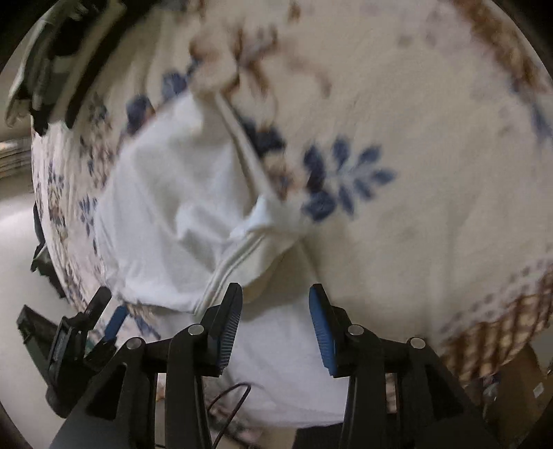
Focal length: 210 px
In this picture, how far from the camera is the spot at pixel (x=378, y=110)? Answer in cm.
11.8 cm

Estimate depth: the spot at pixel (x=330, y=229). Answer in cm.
15.1 cm

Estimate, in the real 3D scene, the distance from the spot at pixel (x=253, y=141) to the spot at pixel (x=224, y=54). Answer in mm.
102 mm

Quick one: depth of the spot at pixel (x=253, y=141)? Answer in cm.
15.4 cm

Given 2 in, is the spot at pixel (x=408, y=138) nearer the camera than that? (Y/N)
N

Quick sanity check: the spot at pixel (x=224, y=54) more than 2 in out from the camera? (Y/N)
Y

